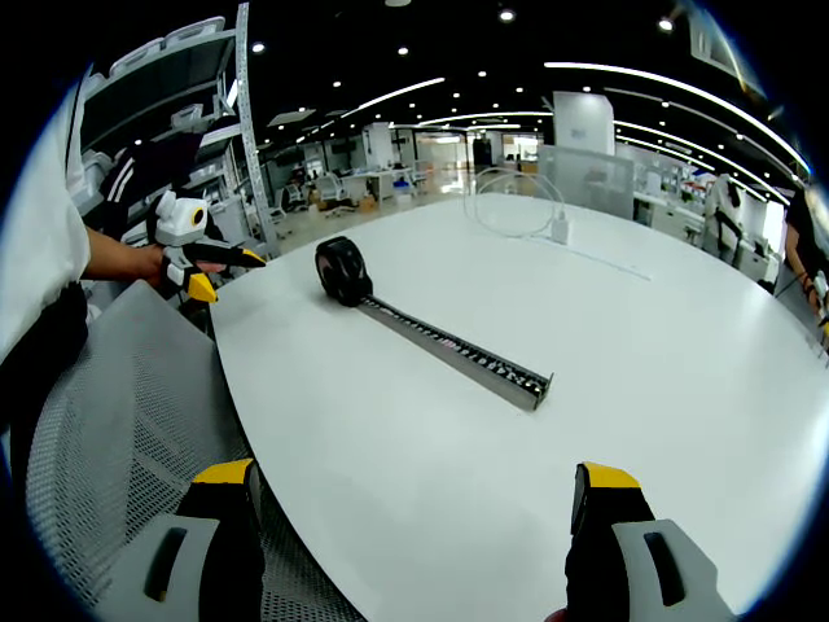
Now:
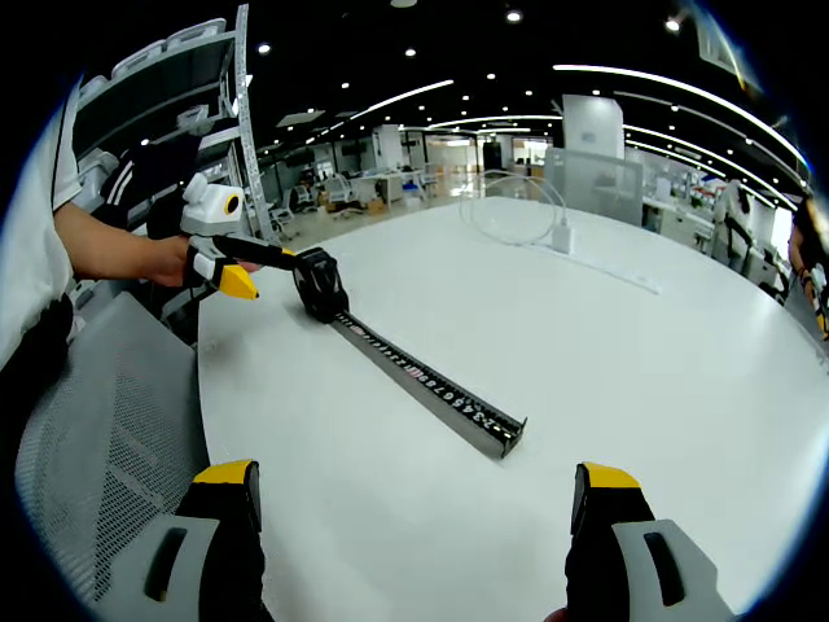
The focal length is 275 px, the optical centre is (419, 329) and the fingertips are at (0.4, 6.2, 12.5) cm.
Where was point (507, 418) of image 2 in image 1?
[536, 376]
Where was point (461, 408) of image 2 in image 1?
[494, 370]
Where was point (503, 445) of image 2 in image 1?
[535, 397]
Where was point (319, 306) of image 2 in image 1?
[344, 291]
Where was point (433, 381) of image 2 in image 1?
[466, 350]
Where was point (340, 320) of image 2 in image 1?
[366, 304]
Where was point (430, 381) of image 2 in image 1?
[463, 350]
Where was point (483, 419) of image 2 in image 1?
[515, 377]
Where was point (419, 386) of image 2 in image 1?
[453, 355]
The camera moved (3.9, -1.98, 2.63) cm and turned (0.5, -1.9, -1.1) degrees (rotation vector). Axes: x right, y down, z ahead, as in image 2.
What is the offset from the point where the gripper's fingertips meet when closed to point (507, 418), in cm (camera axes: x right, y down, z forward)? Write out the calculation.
In image 1: (536, 376)
Lens distortion: too large to triangulate
Depth: about 17.6 cm
Right of the camera: about 6.1 cm
Down from the camera: about 6.1 cm
From the fingertips = (right, down, depth) - fingertips = (6.1, 6.1, 17.6) - (0.4, 6.2, 12.5) = (5.7, -0.1, 5.1) cm
Would the fingertips close on that exact spot? no
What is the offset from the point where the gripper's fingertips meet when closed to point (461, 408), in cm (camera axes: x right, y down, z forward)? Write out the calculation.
In image 1: (494, 370)
Lens distortion: small
With the camera's turn undone = (494, 370) rotated by (-0.5, 1.9, 1.1) degrees = (503, 374)
Disparity in x = 503 - 461 = 42 px
Pixels from centre = 503 - 419 = 84 px
Depth = (focal length * move right - pixels from centre * move ahead) / disparity = (275 * 3.9 - 84 * 2.63) / 42 = (1072.5 - 220.92) / 42 = 851.58 / 42 = 20.3 cm
Right of the camera: about 3.3 cm
Down from the camera: about 6.0 cm
From the fingertips = (right, down, depth) - fingertips = (3.3, 6.0, 20.3) - (0.4, 6.2, 12.5) = (2.9, -0.2, 7.8) cm
Would the fingertips close on that exact spot? no
